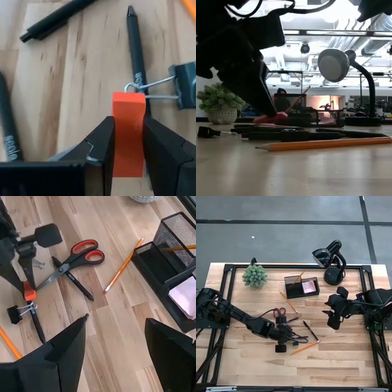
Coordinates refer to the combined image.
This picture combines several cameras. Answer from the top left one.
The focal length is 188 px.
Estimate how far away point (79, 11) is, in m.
0.171
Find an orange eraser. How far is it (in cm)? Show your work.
Position in the image: (129, 106)
Endpoints: (128, 92), (128, 177)
Size in pixels = 177 − 92 = 85 px
Real size ≈ 4.6 cm
Distance = focal length × real size ÷ size in pixels = 188 × 4.6 ÷ 85 = 10.2 cm
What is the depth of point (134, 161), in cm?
10.0
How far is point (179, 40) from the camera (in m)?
0.155
